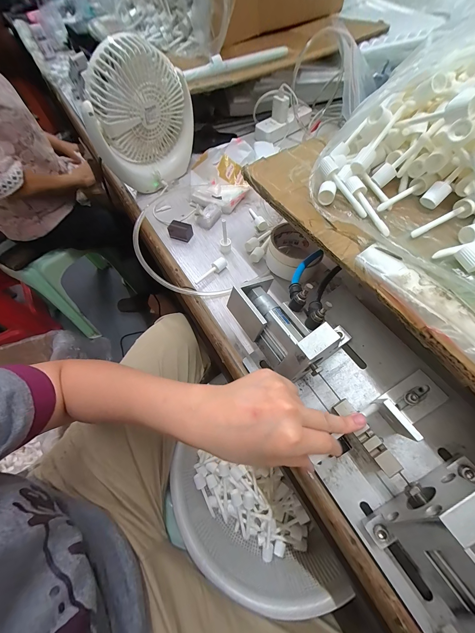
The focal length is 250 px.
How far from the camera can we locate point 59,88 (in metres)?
0.788

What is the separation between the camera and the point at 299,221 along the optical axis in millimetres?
277

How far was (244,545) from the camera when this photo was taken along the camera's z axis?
0.443 m

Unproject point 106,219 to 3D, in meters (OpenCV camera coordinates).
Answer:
(-0.433, -0.321, 0.817)

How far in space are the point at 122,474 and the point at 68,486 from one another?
0.225ft

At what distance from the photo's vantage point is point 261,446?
0.595 feet

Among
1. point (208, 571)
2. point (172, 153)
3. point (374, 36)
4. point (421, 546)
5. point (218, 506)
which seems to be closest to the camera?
point (421, 546)

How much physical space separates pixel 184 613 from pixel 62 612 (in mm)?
198

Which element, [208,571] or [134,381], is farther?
[208,571]

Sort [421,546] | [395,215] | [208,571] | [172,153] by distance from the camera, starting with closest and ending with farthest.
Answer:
[421,546] → [395,215] → [208,571] → [172,153]

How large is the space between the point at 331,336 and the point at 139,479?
36.1cm

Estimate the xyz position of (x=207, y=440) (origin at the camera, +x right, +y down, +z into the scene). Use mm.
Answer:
(-23, 98, 196)

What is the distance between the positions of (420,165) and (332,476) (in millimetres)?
345

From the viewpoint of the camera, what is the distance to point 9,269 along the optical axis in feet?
2.674

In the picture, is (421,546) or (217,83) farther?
(217,83)

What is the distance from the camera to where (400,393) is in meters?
0.253

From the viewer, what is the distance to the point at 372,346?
0.283 meters

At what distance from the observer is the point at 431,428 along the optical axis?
241 mm

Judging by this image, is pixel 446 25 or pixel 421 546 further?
pixel 446 25

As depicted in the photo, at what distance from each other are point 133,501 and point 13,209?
796 millimetres

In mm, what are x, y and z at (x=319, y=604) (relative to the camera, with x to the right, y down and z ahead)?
(112, 394, 338)

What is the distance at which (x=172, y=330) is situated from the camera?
427 mm

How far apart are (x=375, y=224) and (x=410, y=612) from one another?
351 mm
